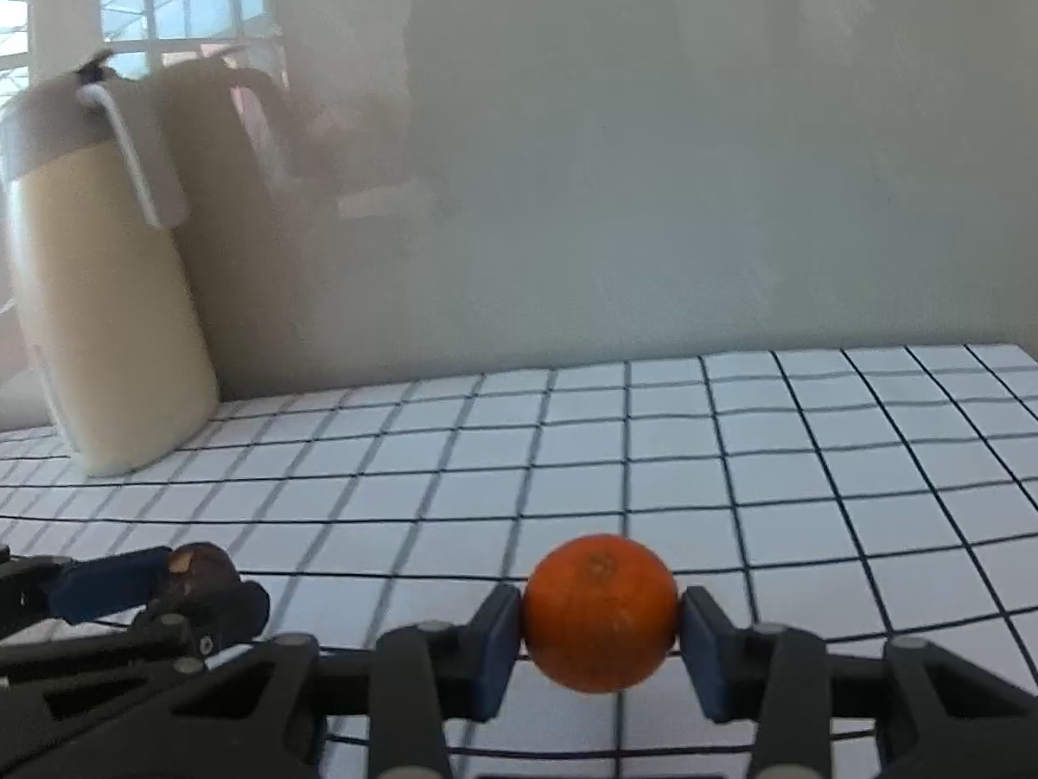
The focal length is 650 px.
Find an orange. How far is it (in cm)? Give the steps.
Pixel: (601, 599)
Edges: (600, 534), (600, 692)
Apparent span = 692 − 534 = 158 px
Actual span ≈ 3.5 cm
Distance from the camera = focal length × actual span ÷ apparent span = 650 × 3.5 ÷ 158 = 14.4 cm
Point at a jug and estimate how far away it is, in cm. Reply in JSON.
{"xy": [97, 201], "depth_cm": 28.6}
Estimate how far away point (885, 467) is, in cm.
28.6
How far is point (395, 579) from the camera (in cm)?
25.4
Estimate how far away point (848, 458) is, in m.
0.295
